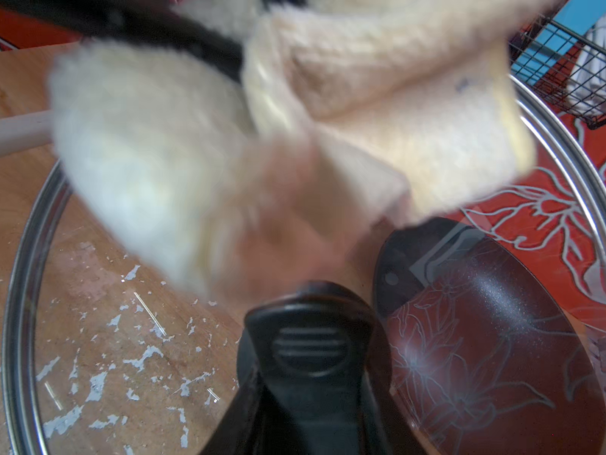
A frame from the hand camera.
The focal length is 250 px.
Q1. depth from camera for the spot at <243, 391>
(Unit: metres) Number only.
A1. 0.080

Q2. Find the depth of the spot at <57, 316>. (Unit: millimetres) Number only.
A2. 282

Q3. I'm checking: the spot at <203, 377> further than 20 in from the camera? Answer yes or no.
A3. No

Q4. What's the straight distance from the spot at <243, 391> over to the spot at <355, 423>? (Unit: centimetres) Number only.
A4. 3.4

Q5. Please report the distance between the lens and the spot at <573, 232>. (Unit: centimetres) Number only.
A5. 44.1

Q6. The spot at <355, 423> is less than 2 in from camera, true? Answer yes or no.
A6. No

